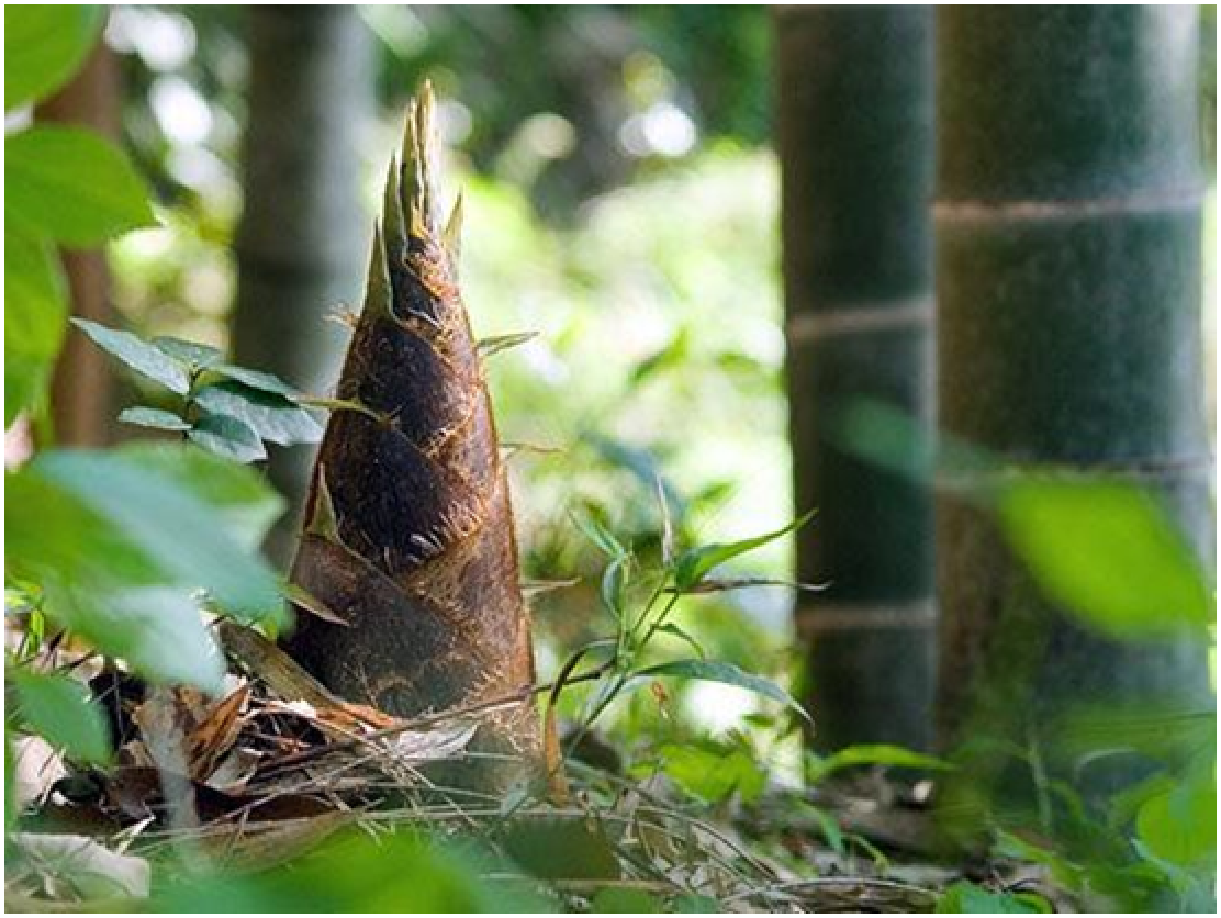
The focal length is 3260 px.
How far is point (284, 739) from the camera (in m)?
1.37
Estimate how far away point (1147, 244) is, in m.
1.87
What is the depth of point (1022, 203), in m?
1.90
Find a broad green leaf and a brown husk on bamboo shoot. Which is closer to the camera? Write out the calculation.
Broad green leaf: at (167, 528), depth ≈ 86.6 cm
Brown husk on bamboo shoot: at (413, 497), depth ≈ 140.4 cm
Comparison: 86.6 < 140.4
Answer: broad green leaf
